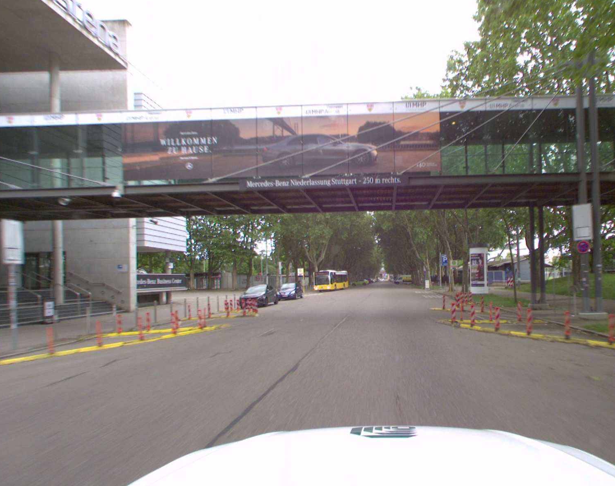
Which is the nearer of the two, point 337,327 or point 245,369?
point 245,369

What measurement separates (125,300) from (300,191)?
15.5 metres

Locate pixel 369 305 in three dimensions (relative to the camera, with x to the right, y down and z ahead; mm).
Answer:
(3604, 3486, 22147)

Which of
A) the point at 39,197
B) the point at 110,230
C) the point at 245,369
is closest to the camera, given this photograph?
the point at 245,369

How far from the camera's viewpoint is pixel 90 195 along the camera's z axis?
1619cm

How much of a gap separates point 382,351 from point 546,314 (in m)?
10.5

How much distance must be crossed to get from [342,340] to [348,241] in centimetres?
6801

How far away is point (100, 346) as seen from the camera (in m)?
11.7

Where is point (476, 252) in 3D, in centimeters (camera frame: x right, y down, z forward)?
(1308, 65, 2886)

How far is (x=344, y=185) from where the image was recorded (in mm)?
14243

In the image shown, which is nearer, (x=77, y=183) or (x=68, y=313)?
(x=77, y=183)

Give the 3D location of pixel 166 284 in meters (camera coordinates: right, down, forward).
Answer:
(-10.12, 3.13, 31.98)

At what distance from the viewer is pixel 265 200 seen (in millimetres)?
17469

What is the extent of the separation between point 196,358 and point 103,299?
66.0 ft

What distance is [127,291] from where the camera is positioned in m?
26.1

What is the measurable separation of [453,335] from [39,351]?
11.8 meters

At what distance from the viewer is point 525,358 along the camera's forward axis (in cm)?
686

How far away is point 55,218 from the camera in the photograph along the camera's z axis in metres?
22.2

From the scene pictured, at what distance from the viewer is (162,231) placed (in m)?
31.9

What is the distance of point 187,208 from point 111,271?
30.4ft

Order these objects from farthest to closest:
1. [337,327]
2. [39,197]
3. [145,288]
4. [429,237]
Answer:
[429,237] > [145,288] > [39,197] > [337,327]

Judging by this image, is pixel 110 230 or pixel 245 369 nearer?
pixel 245 369

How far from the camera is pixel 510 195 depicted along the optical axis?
1577 cm
